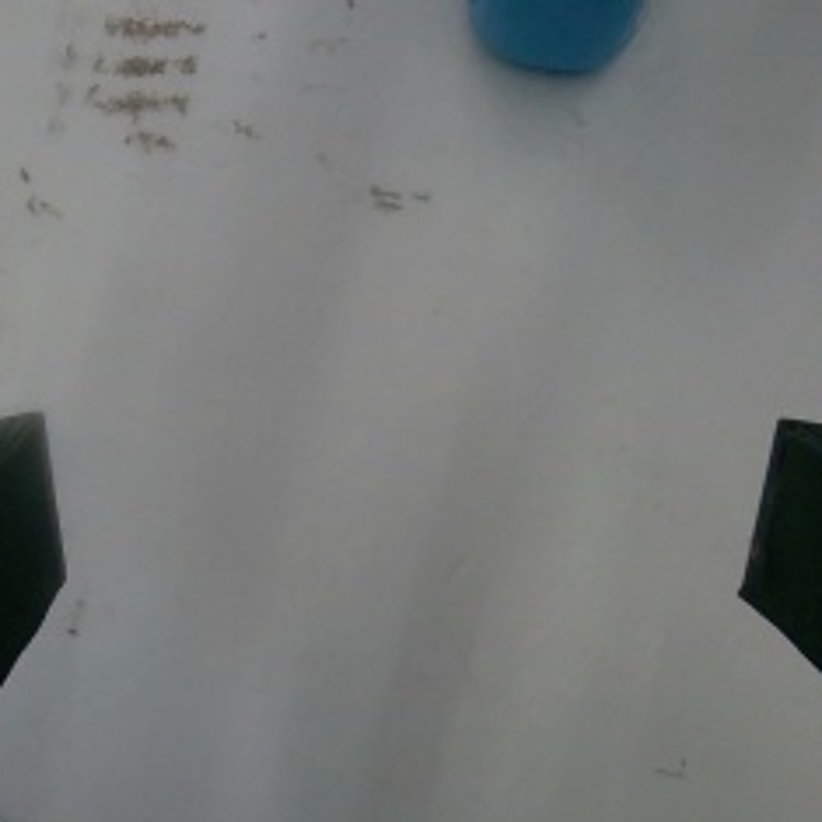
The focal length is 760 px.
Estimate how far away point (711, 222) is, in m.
0.197
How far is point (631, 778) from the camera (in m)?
0.192
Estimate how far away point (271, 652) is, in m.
0.202
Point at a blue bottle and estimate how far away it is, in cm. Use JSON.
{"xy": [533, 43], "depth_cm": 18.9}
